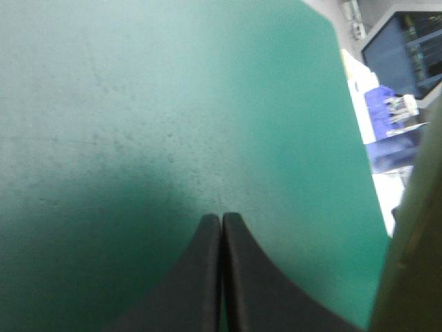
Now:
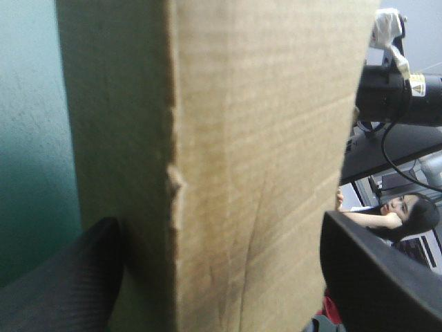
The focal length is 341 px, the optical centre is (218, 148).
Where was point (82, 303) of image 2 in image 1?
on the gripper
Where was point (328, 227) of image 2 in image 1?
on the gripper
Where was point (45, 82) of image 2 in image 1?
[228, 114]
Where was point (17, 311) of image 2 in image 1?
on the gripper
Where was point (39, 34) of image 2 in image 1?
[227, 73]
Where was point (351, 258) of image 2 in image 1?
on the gripper
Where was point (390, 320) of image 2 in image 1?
on the gripper
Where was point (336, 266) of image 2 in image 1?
on the gripper
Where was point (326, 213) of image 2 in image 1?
on the gripper
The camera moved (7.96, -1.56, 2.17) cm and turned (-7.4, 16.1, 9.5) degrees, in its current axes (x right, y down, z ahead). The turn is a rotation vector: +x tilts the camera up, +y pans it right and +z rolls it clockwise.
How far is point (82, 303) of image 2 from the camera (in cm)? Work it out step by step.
Match in image 1: it moves with the camera, so can't triangulate
Depth ~ 8.8 cm
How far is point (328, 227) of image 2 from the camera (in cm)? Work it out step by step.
Match in image 1: it moves with the camera, so can't triangulate
Depth ~ 11.1 cm
